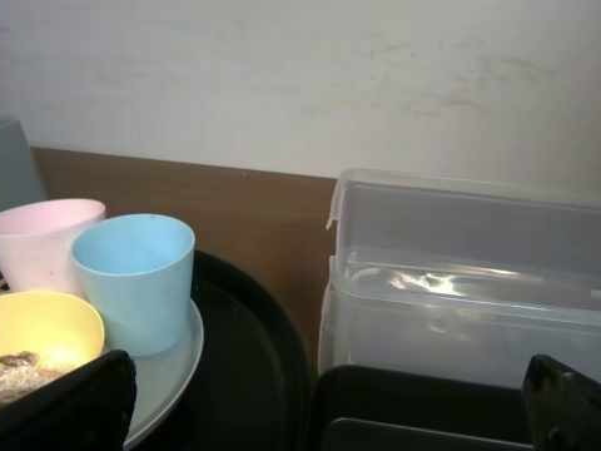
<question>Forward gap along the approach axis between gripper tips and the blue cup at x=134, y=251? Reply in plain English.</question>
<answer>The blue cup at x=134, y=251 is 7.5 inches ahead.</answer>
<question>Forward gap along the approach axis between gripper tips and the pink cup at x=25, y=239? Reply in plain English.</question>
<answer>The pink cup at x=25, y=239 is 6.2 inches ahead.</answer>
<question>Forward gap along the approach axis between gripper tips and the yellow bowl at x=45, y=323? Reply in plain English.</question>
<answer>The yellow bowl is 5.8 inches ahead.</answer>
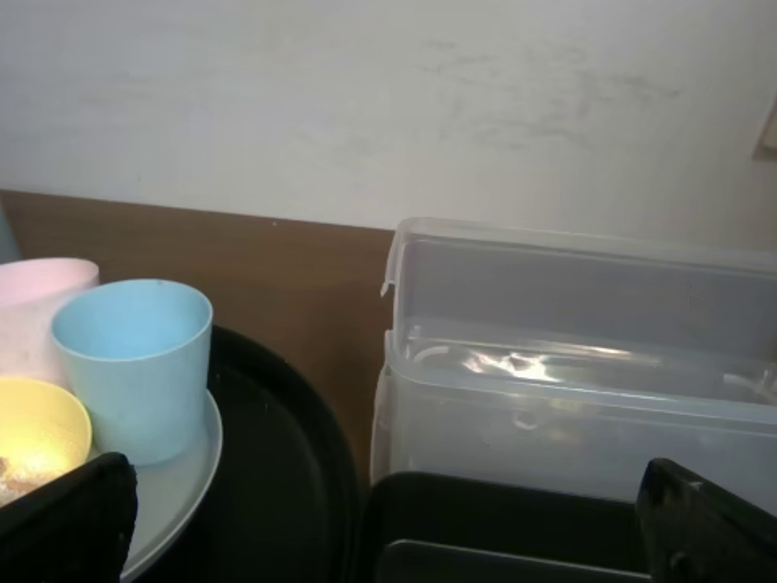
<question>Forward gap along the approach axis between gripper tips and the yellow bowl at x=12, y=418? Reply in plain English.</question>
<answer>The yellow bowl is 5.7 inches ahead.</answer>
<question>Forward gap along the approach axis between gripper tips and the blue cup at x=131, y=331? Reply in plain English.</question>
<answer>The blue cup at x=131, y=331 is 7.4 inches ahead.</answer>
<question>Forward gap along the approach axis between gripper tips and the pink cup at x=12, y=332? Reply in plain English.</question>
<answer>The pink cup at x=12, y=332 is 6.2 inches ahead.</answer>
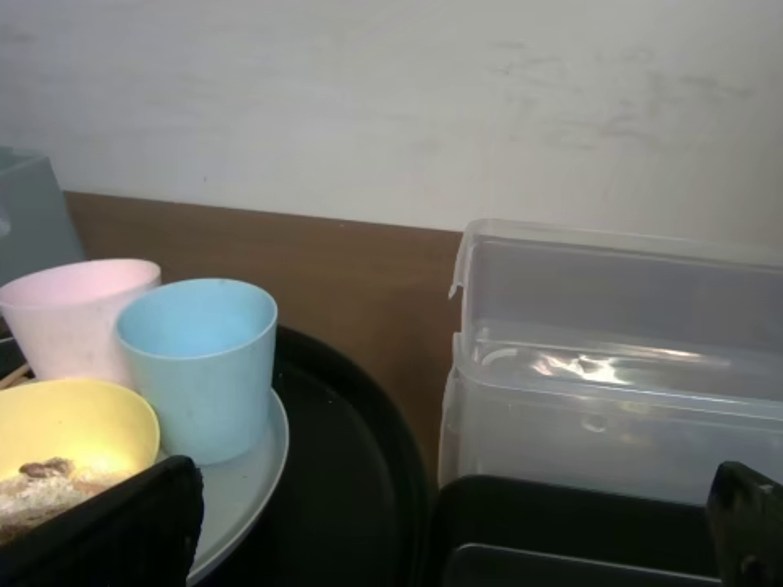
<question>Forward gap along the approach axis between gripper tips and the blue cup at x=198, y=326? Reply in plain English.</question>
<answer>The blue cup at x=198, y=326 is 7.4 inches ahead.</answer>
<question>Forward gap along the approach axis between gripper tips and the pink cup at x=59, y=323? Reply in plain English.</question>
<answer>The pink cup at x=59, y=323 is 6.2 inches ahead.</answer>
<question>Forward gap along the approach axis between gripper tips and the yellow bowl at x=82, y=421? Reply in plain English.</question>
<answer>The yellow bowl is 5.7 inches ahead.</answer>
